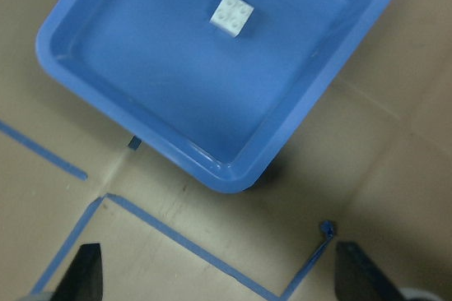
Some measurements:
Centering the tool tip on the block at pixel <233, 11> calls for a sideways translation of 0.029 m right.
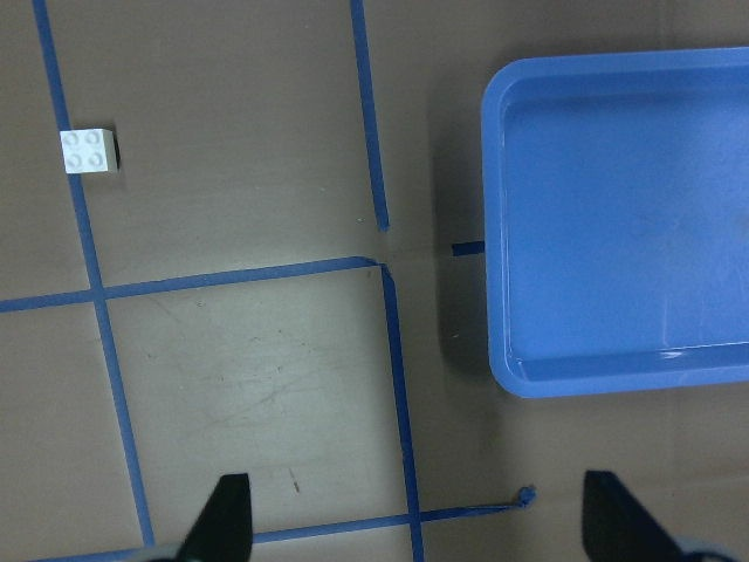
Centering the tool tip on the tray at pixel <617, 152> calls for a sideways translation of 0.182 m right.
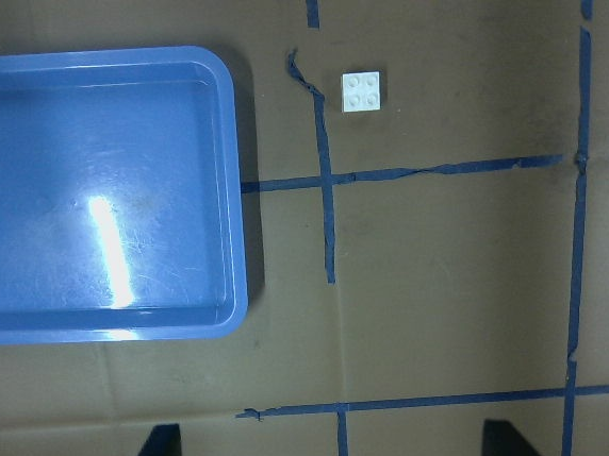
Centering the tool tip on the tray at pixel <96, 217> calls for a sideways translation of 0.204 m left.
